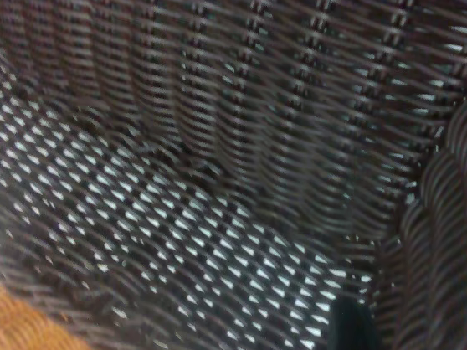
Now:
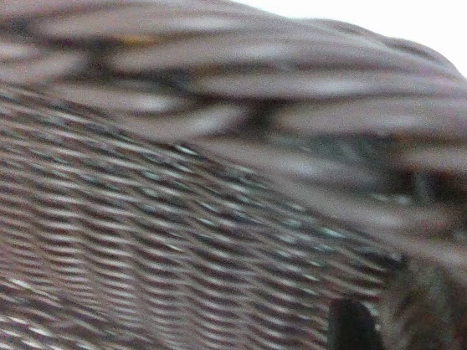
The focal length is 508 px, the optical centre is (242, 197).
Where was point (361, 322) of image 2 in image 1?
on the gripper
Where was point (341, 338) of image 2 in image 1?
on the gripper
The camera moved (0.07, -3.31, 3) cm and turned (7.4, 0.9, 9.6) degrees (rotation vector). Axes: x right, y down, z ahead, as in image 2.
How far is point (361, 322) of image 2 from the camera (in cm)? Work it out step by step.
Match in image 1: it moves with the camera, so can't triangulate
Depth by eye ≈ 11.0 cm
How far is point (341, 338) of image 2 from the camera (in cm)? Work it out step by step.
Match in image 1: it moves with the camera, so can't triangulate
Depth by eye ≈ 10.3 cm
